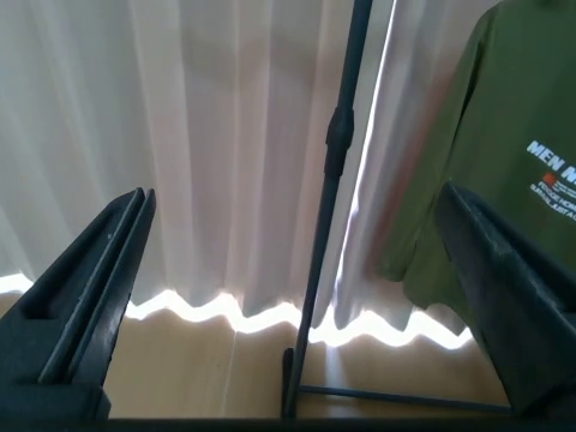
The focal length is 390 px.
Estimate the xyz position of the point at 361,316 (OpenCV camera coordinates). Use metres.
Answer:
(0.229, 0.317, 1.243)

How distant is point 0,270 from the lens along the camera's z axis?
1172 mm

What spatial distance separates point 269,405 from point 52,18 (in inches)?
40.35

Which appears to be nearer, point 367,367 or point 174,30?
point 174,30

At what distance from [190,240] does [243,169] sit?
0.284m

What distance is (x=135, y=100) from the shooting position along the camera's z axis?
807mm

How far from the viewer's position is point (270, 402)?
1042mm

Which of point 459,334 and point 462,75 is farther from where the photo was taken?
point 459,334

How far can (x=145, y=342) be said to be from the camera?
3.740ft

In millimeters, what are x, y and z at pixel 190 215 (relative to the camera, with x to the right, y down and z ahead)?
(-259, -2, 1008)

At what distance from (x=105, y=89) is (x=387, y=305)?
970mm

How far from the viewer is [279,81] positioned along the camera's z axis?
0.780m

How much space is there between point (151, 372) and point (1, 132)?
0.732m

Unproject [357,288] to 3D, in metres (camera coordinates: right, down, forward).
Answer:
(0.200, 0.215, 1.163)

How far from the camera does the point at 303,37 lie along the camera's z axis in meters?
0.724

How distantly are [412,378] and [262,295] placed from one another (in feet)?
1.630

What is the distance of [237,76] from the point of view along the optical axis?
77.8cm

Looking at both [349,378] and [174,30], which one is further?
[349,378]

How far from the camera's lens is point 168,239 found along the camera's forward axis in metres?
1.063

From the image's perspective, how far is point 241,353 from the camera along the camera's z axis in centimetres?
114.1

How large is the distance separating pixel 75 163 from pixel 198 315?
1.923ft
